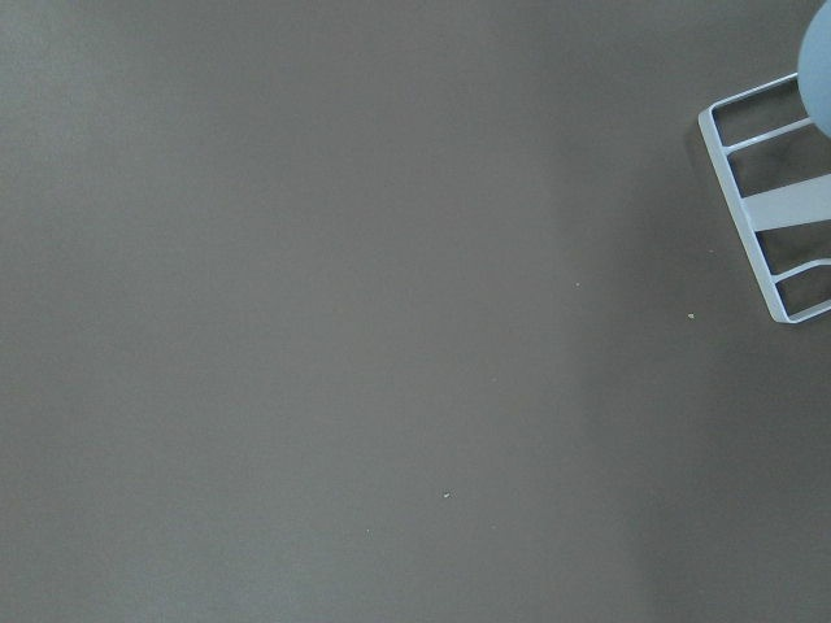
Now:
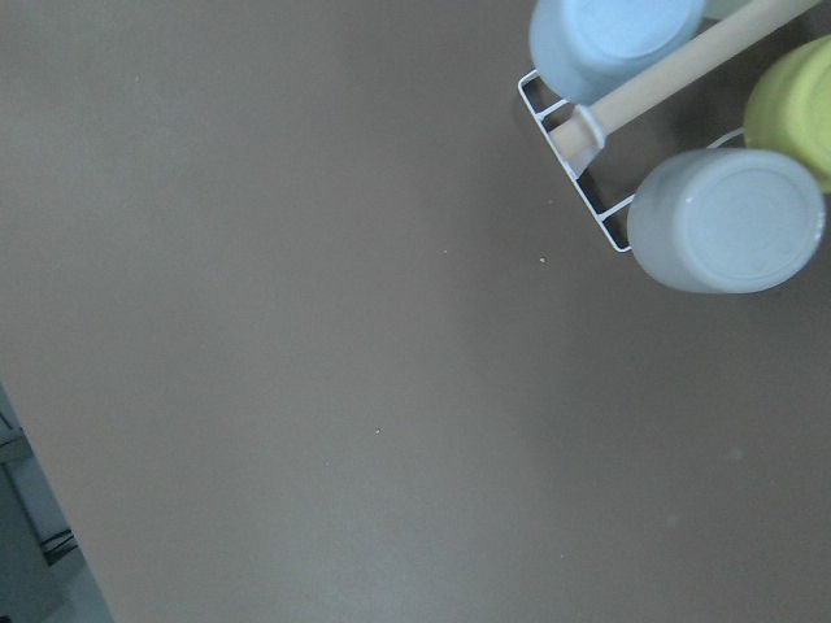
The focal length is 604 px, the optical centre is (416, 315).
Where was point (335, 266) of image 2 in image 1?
[434, 279]
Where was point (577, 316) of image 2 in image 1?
[719, 388]
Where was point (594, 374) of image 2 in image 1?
[726, 459]
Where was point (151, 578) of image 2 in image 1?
out of view
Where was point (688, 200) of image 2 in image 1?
out of view
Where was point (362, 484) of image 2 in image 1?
[413, 564]
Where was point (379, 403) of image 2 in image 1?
[457, 460]
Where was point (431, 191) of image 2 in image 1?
[574, 210]
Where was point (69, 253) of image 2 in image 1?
[54, 195]
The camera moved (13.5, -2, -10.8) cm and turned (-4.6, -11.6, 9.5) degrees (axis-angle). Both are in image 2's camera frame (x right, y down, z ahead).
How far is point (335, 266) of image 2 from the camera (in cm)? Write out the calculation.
Match in image 1: (434, 279)
Lens distortion: small
With the camera's turn undone = (434, 279) rotated by (4.6, 11.6, -9.5) degrees = (548, 216)
Shift in x = 548 - 335 = 213 px
Pixels from centre = 548 - 416 = 132 px
Depth = (focal length × move right - pixels from centre × move ahead) / shift = (604 × 13.5 - 132 × (-10.8)) / 213 = (8154 - (-1425.6)) / 213 = 9579.6 / 213 = 45.0 cm
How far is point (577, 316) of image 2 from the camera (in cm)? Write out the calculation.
Match in image 1: (719, 388)
Lens distortion: small
With the camera's turn undone = (719, 388) rotated by (4.6, 11.6, -9.5) degrees = (895, 277)
Shift in x = 895 - 577 = 318 px
Pixels from centre = 895 - 416 = 479 px
Depth = (focal length × move right - pixels from centre × move ahead) / shift = (604 × 13.5 - 479 × (-10.8)) / 318 = (8154 - (-5173.2)) / 318 = 13327.2 / 318 = 41.9 cm
